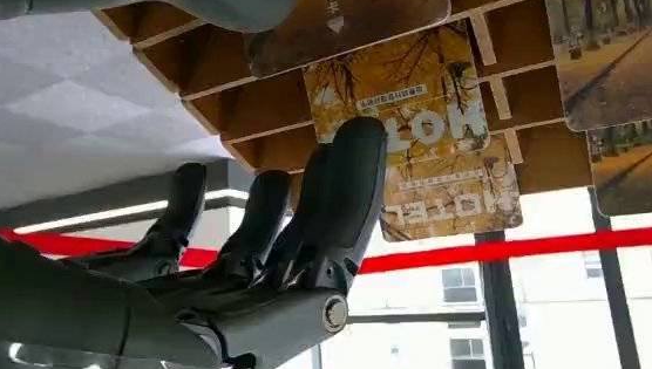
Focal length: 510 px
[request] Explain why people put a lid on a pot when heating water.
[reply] A lid keeps heat and steam in, so the water boils sooner.
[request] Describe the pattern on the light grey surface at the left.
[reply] It has a checkered pattern of lighter and darker grey squares.
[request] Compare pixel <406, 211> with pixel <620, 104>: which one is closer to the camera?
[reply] pixel <620, 104>
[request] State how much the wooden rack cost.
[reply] Can't tell from the photo.
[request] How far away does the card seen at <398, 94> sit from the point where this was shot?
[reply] 6.3 inches
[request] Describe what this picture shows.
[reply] A dark robotic hand is in front of a wooden rack holding printed cards, with a red stripe and bright windows behind, and the view appears upside down.
